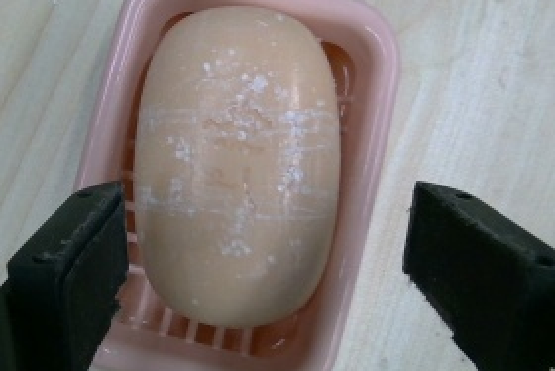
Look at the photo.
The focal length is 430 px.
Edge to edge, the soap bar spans 5 centimetres.
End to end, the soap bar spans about 9 centimetres.
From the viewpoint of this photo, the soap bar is 11 centimetres away.
